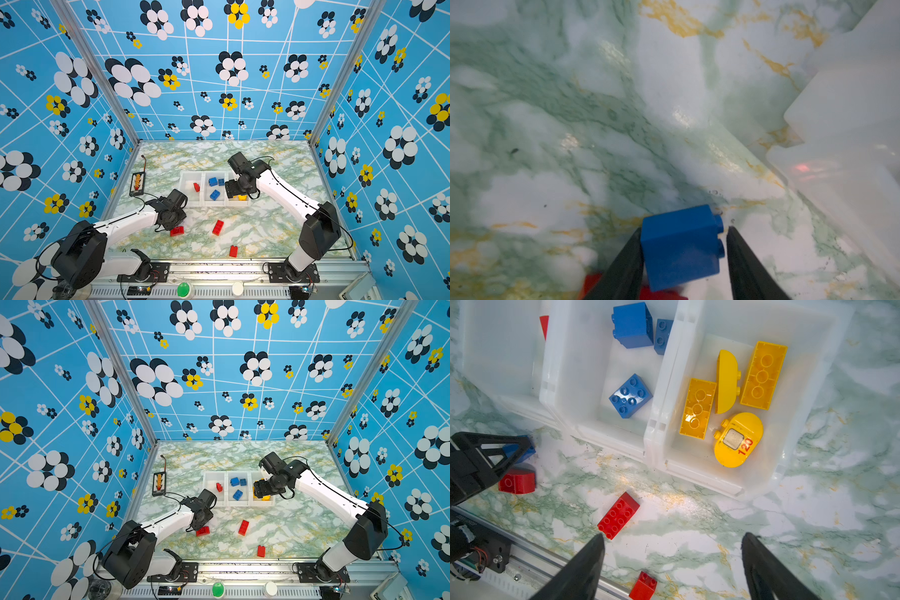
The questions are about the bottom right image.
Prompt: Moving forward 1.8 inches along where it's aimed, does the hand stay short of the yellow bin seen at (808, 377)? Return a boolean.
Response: True

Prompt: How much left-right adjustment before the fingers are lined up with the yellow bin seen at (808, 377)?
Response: In the left-right direction, the yellow bin seen at (808, 377) is displaced from the claw by 112 millimetres to the right.

